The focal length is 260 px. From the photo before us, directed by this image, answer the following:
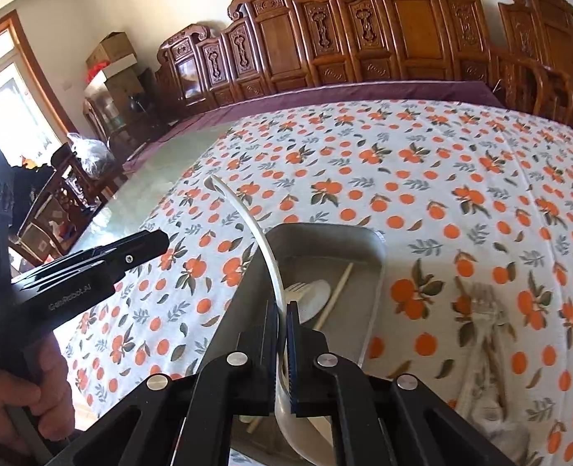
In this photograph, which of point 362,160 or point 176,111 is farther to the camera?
point 176,111

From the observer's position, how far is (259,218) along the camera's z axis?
0.37 m

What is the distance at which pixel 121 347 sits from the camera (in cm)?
28.0

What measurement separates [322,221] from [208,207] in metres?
0.22

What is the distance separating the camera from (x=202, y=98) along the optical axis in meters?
1.49

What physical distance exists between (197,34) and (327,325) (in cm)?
176.3

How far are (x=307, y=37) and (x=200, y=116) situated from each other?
82.8 cm

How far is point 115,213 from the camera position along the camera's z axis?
60.0 cm

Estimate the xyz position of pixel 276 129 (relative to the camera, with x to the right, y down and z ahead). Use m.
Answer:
(-0.024, -0.249, 0.581)

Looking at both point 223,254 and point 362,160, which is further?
point 362,160

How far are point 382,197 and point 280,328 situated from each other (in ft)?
0.86

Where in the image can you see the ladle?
(258, 240)

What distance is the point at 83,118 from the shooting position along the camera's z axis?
1.42m

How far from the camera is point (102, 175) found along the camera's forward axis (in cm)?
138.9

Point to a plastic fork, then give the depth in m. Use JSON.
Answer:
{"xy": [296, 290], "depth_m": 0.248}

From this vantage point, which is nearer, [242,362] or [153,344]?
[242,362]

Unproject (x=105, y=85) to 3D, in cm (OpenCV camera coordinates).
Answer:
(-127.6, -108.0, 124.8)

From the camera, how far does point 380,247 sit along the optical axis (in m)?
0.22

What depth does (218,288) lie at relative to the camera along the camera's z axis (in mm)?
302
